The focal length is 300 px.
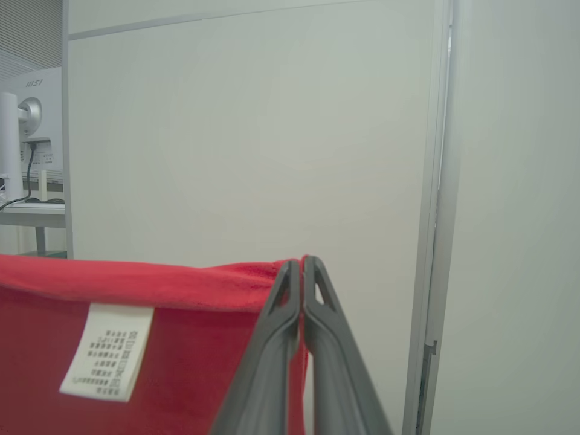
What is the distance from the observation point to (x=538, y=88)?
0.542 m

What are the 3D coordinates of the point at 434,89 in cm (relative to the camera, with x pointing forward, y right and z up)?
(56.4, 26.9, 23.7)

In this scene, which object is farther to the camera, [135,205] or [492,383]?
[135,205]

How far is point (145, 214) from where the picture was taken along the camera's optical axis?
0.815 meters

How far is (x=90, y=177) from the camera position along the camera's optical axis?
833 millimetres

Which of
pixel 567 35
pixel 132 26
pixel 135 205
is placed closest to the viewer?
pixel 567 35

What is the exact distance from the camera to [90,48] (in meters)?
0.822

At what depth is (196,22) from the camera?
28.40 inches

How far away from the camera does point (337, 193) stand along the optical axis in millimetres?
666

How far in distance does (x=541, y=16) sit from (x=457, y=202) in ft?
1.172

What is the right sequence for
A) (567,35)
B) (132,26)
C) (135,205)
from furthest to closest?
(135,205), (132,26), (567,35)

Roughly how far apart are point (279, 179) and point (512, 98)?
1.588ft

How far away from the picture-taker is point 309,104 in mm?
661

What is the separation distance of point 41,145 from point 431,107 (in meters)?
1.247

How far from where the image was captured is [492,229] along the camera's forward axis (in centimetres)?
57.6

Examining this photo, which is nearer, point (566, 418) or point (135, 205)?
point (566, 418)

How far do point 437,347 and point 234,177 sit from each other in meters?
0.598

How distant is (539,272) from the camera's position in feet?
1.802

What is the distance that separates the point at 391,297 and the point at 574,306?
340 millimetres

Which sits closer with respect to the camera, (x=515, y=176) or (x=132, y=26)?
(x=515, y=176)

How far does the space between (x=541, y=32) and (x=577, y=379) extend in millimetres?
663

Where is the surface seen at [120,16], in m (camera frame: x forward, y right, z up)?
(0.720, -0.387, 0.459)

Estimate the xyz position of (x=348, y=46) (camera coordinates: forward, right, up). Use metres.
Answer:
(0.632, 0.120, 0.348)
